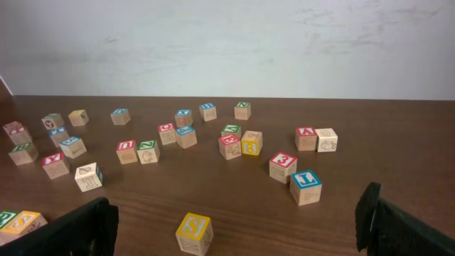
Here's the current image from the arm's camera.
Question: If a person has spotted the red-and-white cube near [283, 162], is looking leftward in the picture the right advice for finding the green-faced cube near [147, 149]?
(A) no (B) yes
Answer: B

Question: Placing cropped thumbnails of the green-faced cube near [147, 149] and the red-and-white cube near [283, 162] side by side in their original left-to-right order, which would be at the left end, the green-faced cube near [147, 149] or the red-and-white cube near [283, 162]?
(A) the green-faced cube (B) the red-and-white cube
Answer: A

